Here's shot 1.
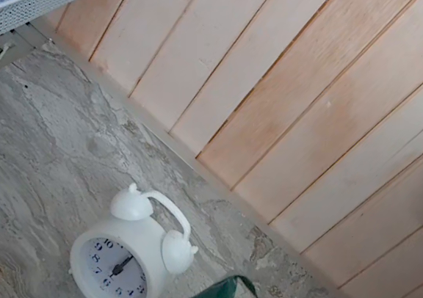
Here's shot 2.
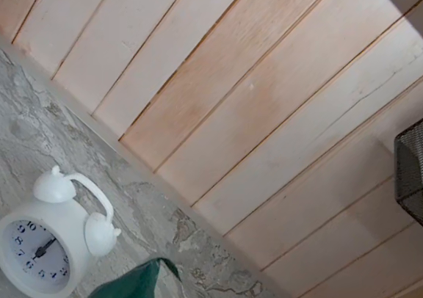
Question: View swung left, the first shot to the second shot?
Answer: no

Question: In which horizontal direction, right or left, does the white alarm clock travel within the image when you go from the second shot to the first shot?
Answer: right

